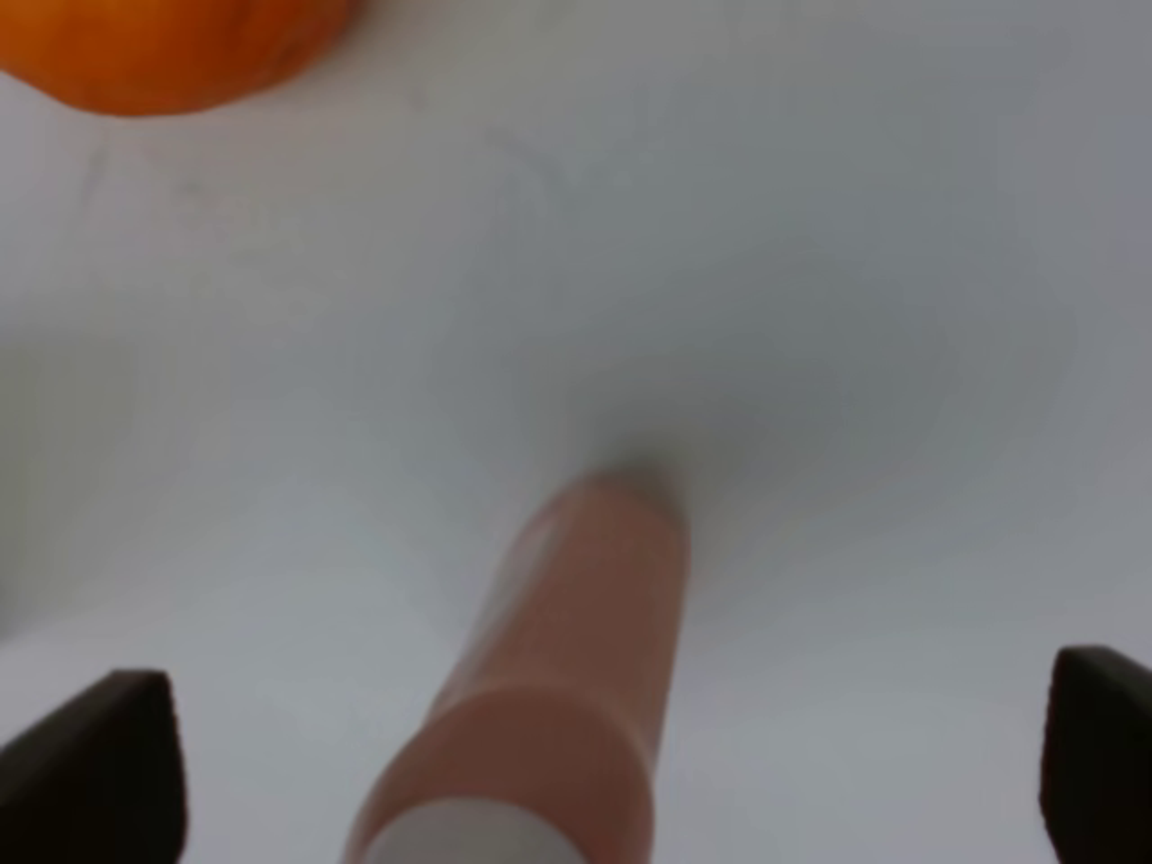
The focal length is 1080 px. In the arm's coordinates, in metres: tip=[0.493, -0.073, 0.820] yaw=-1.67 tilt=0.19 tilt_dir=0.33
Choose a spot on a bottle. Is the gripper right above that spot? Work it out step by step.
Bottle: at (560, 668)
Going straight down, the gripper lands at: (631, 498)
Gap right in the picture ≈ -0.008 m
Gap up in the picture ≈ -0.007 m
Picture right, in the arm's axes = (cos(yaw), sin(yaw)) = (cos(-1.67), sin(-1.67)) = (-0.099, -0.995)
Picture up, in the arm's axes = (-sin(yaw), cos(yaw)) = (0.995, -0.099)
Move = gap right * picture right + gap up * picture up = -0.008 * (-0.099, -0.995) + (-0.007) * (0.995, -0.099) = (-0.006, 0.009) m
New position = tip + move = (0.493, -0.073) + (-0.006, 0.009) = (0.487, -0.064) m
Distance to move = sqrt((-0.006)^2 + 0.009^2) = 0.011 m
Lined up (within 0.02 m)? 0.011 < 0.02, so yes
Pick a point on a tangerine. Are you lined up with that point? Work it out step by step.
Tangerine: at (161, 44)
Going straight down, the gripper lands at: (631, 498)
Gap right in the picture ≈ -0.065 m
Gap up in the picture ≈ 0.077 m
Picture right, in the arm's axes = (cos(yaw), sin(yaw)) = (cos(-1.67), sin(-1.67)) = (-0.099, -0.995)
Picture up, in the arm's axes = (-sin(yaw), cos(yaw)) = (0.995, -0.099)
Move = gap right * picture right + gap up * picture up = -0.065 * (-0.099, -0.995) + 0.077 * (0.995, -0.099) = (0.083, 0.057) m
New position = tip + move = (0.493, -0.073) + (0.083, 0.057) = (0.576, -0.016) m
Distance to move = sqrt(0.083^2 + 0.057^2) = 0.101 m
Lined up (within 0.02 m)? 0.101 >= 0.02, so no
